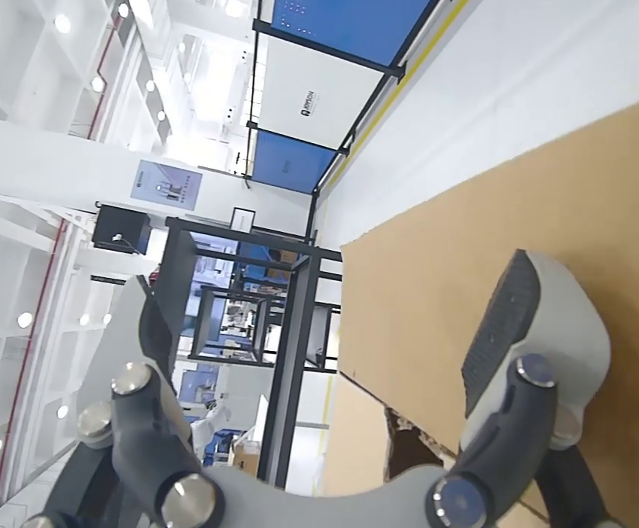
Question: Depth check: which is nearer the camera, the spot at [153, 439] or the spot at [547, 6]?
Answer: The nearer one is the spot at [153, 439].

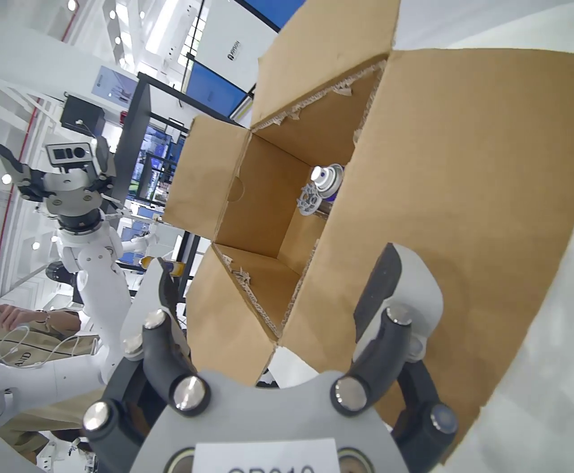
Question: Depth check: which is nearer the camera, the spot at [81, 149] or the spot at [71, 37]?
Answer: The nearer one is the spot at [81, 149].

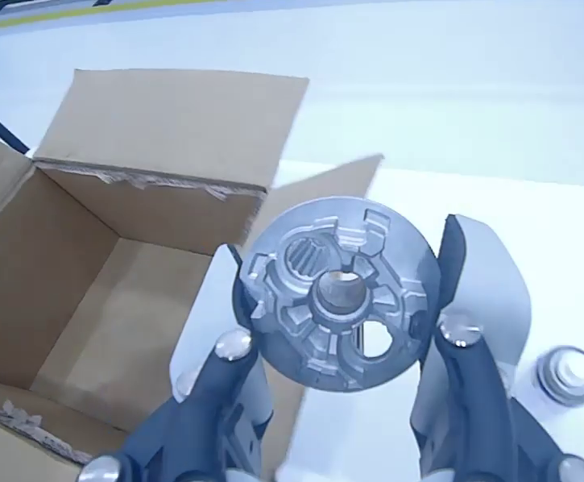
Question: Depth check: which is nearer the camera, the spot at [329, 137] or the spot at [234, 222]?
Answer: The nearer one is the spot at [234, 222].

